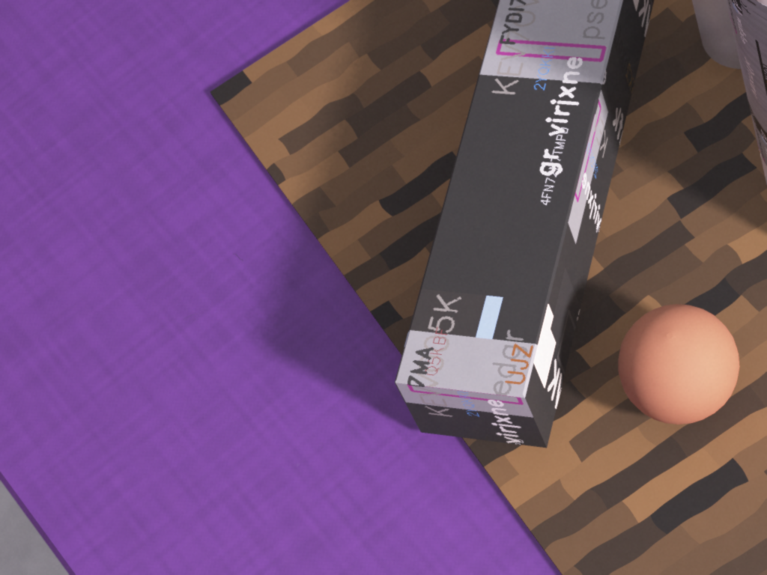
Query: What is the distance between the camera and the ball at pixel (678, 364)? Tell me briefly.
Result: Roughly 79.3cm from the viewpoint.
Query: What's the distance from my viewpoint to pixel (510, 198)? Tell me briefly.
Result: It's about 83.9cm away.
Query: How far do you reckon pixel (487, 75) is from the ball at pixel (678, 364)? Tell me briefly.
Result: It comes to 13.7cm.
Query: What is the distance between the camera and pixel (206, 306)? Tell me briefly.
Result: 89.8cm or so.
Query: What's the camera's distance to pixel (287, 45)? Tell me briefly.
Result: I'd say 94.6cm.
